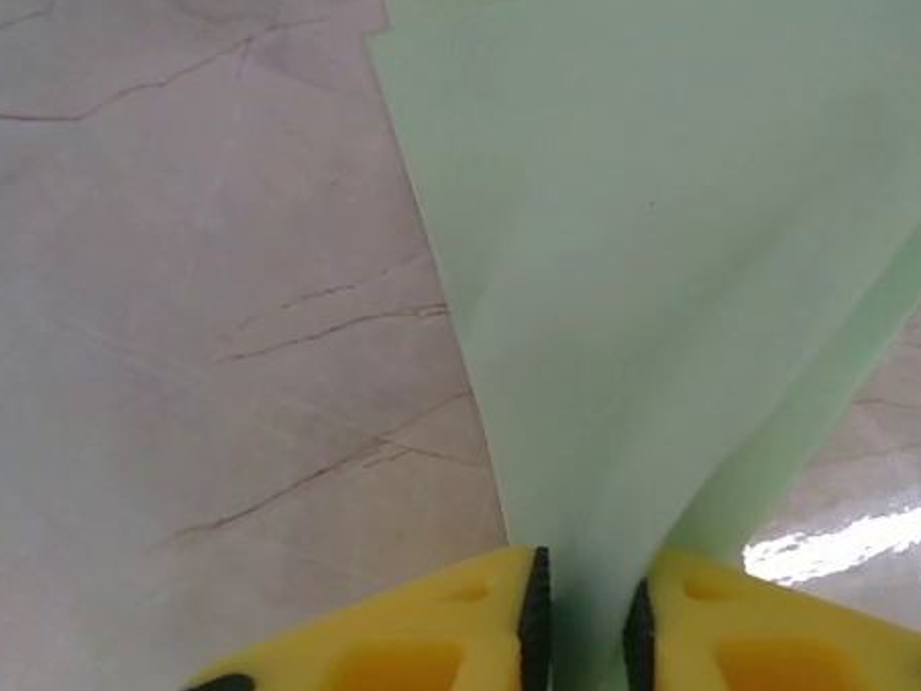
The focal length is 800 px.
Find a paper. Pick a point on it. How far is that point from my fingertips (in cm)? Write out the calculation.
Where the fingertips would meet: at (586, 588), depth ≈ 9.3 cm
Paper: at (701, 162), depth ≈ 9.6 cm
Ahead = object depth - fingertip depth = 9.6 - 9.3 = 0.3 cm
Right of the fingertips ≈ 1.4 cm
Down from the fingertips ≈ -5.0 cm
Total distance = √(ahead² + right² + down²) = √(0.3² + 1.4² + (-5.0)²) = 5.2 cm
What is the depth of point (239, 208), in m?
0.092
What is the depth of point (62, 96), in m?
0.090
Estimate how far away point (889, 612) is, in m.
0.103
